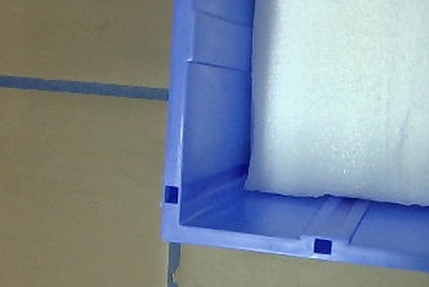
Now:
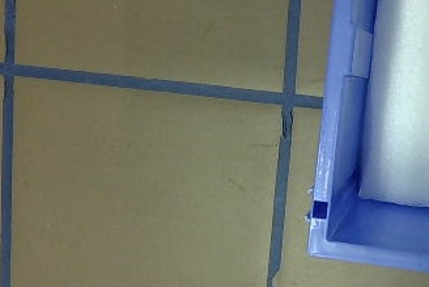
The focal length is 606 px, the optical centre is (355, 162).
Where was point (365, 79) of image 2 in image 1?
[246, 72]
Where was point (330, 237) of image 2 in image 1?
[183, 222]
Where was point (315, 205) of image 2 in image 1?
[167, 190]
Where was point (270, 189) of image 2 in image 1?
hidden
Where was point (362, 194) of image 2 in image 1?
[248, 186]
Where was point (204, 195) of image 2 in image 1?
[104, 193]
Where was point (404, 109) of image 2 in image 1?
[284, 100]
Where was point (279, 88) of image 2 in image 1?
hidden
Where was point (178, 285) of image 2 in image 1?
[82, 282]
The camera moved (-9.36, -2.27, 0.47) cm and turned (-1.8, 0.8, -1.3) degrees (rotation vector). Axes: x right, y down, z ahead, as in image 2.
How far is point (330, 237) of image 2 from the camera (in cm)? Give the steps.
In image 1: (183, 222)
Lens distortion: small
Without the rotation = (183, 222) rotated by (1.8, -0.8, 1.3) degrees = (173, 199)
Disparity in x = 173 - 330 = -157 px
Pixels from centre = 173 - 355 = -182 px
Depth = (focal length * move right - pixels from centre * move ahead) / disparity = (606 * (-9.36) - (-182) * 0.47) / (-157) = (-5672.16 - (-85.54)) / (-157) = -5586.62 / (-157) = 35.6 cm
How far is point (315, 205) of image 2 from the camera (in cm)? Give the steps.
In image 1: (167, 190)
Lens distortion: small
Without the rotation = (167, 190) rotated by (1.8, -0.8, 1.3) degrees = (157, 167)
Disparity in x = 157 - 315 = -158 px
Pixels from centre = 157 - 355 = -198 px
Depth = (focal length * move right - pixels from centre * move ahead) / disparity = (606 * (-9.36) - (-198) * 0.47) / (-158) = (-5672.16 - (-93.06)) / (-158) = -5579.1 / (-158) = 35.3 cm
